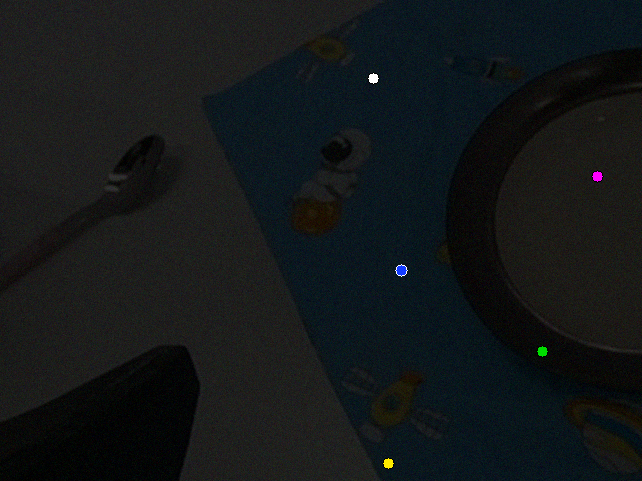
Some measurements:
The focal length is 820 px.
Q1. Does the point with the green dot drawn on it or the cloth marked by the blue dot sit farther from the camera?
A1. the cloth marked by the blue dot

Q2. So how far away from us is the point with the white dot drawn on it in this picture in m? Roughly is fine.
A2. about 0.59 m

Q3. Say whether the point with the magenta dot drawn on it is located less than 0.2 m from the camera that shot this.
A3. nope

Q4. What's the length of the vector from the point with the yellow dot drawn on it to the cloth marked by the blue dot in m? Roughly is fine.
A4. about 0.12 m

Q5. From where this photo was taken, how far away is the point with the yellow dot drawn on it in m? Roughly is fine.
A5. about 0.44 m

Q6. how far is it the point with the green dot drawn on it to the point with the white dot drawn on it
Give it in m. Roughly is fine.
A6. about 0.25 m

